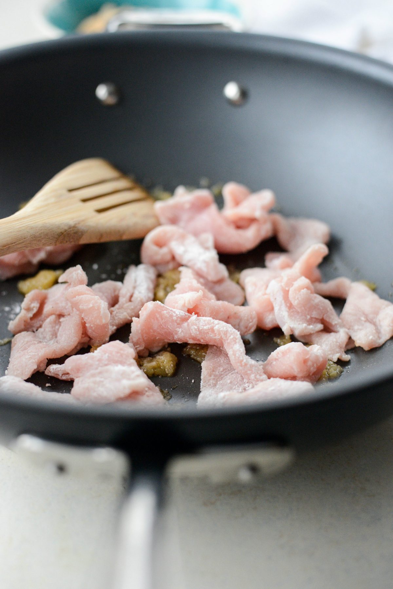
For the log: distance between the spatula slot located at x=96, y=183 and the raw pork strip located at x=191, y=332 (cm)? Approx. 12.5 cm
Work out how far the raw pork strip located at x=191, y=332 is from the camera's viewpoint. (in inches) Approx. 16.8 in
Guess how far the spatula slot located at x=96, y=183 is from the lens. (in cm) Approx. 50.3 cm
